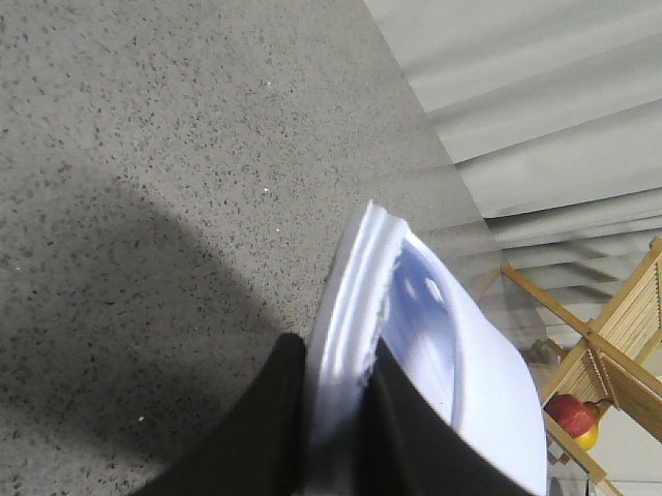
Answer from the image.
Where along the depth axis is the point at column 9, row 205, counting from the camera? 18.7 cm
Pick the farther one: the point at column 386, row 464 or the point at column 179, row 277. the point at column 179, row 277
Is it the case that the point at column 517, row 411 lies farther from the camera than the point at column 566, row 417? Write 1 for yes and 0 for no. 0
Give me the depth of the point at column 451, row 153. 78.7 cm
